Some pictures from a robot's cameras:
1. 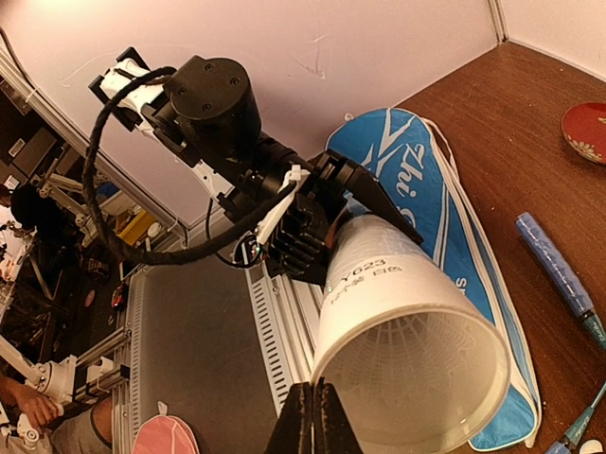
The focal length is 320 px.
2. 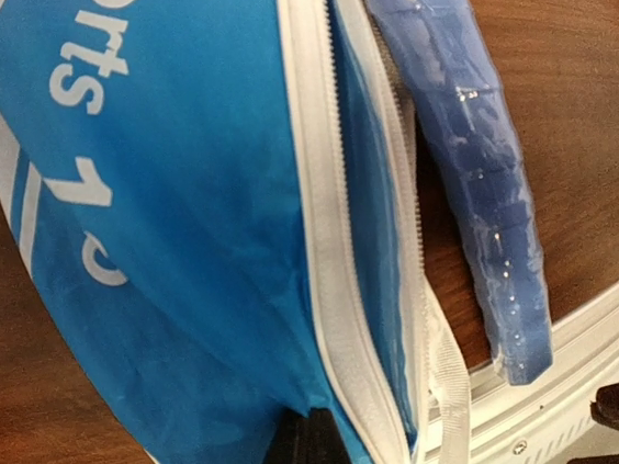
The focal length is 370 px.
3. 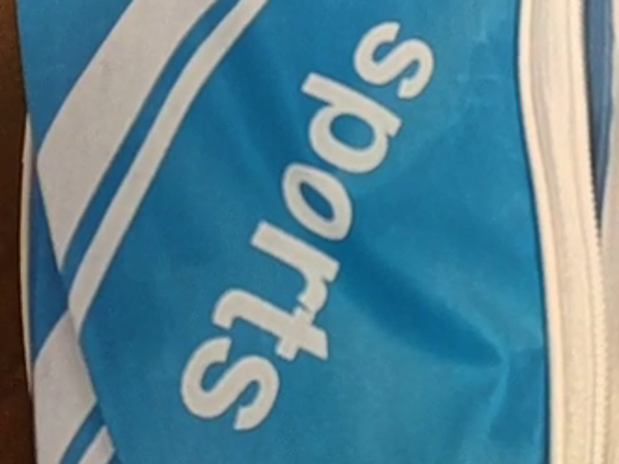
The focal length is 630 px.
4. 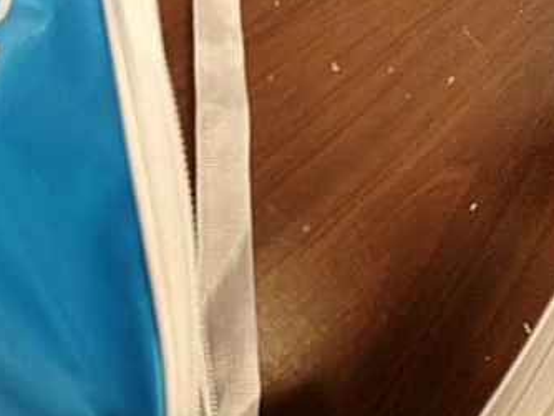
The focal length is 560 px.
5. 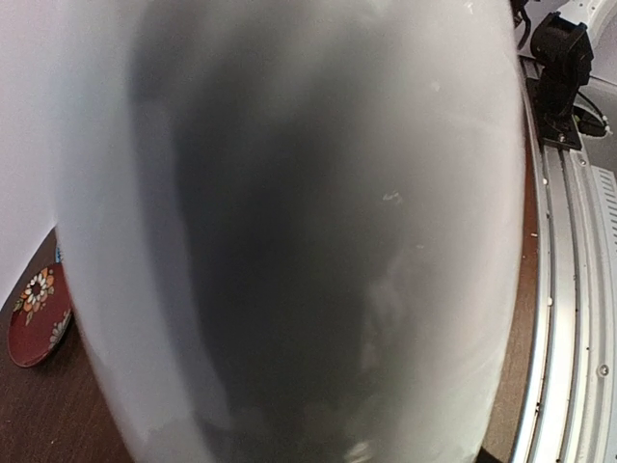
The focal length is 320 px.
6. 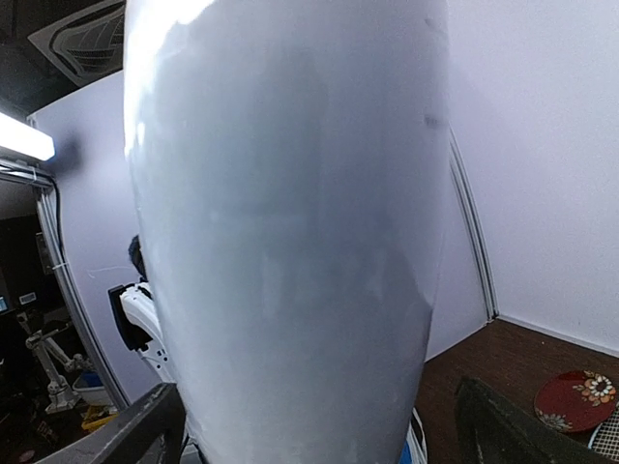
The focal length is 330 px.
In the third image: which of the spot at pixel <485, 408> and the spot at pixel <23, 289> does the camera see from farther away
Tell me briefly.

It's the spot at pixel <23, 289>.

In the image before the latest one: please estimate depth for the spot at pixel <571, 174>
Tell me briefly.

About 32.0 centimeters from the camera.

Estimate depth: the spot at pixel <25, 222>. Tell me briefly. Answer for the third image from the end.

Around 11.8 centimeters.

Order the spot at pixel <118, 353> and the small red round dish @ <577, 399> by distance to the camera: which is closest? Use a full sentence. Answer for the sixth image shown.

The small red round dish @ <577, 399> is closer to the camera.

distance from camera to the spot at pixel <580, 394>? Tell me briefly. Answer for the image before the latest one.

I'd estimate 18.8 centimeters.

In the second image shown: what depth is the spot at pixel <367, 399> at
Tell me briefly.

Maybe 9.4 centimeters.

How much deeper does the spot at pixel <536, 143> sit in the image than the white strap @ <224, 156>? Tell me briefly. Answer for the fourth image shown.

It's 9.2 centimeters farther away.

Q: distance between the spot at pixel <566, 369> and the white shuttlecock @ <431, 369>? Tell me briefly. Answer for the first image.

About 29.1 centimeters.

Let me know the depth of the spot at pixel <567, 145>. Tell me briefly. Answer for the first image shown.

Its depth is about 39.9 centimeters.

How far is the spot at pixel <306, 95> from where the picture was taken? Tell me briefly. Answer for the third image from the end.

The depth is 19.3 centimeters.

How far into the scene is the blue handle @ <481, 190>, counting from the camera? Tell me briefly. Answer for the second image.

Depth: 9.4 centimeters.

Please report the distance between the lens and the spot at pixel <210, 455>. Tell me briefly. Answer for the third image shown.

It's about 9.8 centimeters away.

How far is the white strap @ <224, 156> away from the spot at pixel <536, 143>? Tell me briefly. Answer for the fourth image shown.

Best guess: 17.6 centimeters.

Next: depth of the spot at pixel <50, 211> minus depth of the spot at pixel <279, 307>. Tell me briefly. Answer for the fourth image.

Close to -5.6 centimeters.

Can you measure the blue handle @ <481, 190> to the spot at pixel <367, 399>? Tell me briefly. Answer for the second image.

6.5 centimeters

